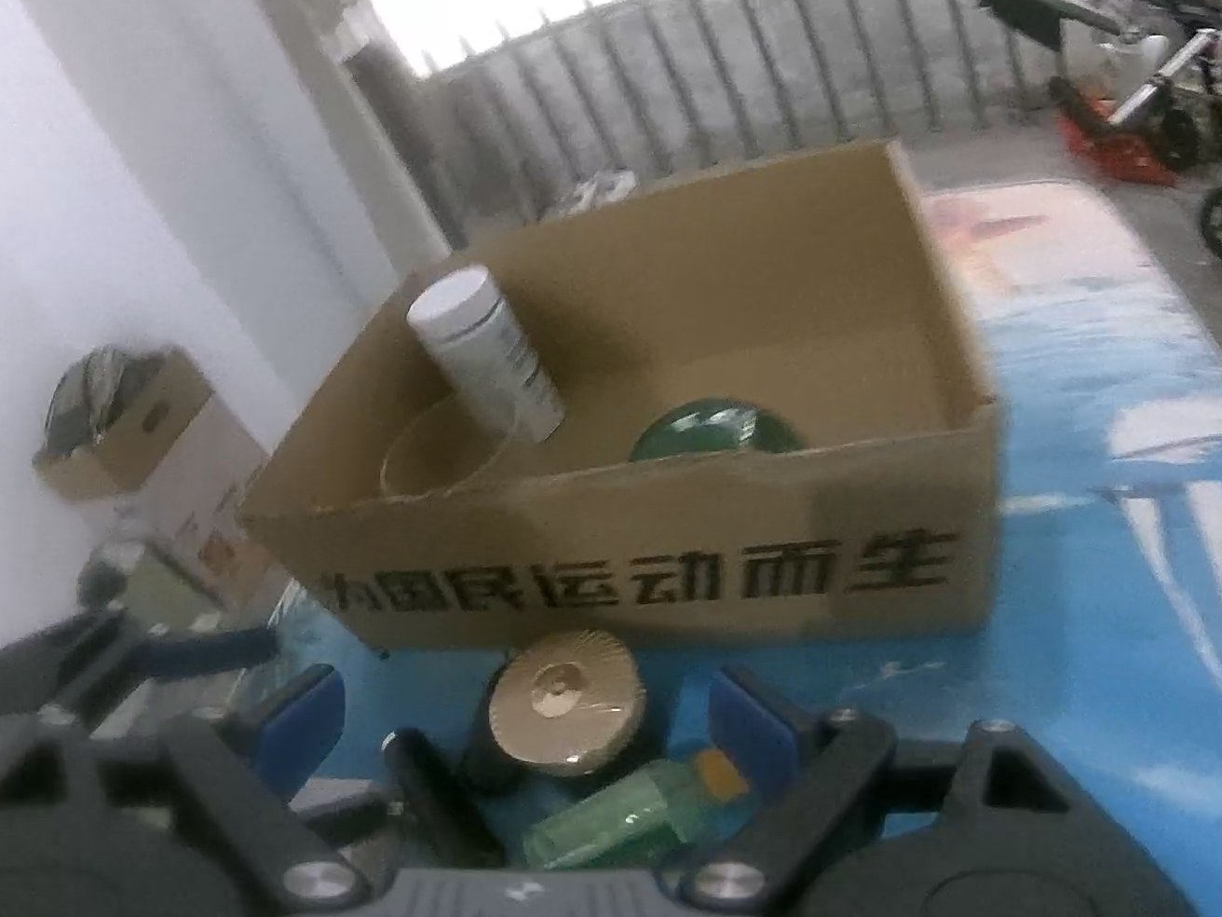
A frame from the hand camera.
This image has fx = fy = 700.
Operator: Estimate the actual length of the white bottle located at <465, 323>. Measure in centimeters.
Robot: 11.3 cm
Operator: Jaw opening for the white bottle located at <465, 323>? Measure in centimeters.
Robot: 5.1 cm
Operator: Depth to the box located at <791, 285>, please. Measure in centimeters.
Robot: 36.2 cm
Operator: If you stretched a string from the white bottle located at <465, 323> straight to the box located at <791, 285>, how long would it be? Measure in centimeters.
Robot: 18.7 cm
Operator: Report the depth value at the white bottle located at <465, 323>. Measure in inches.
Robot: 14.6 in
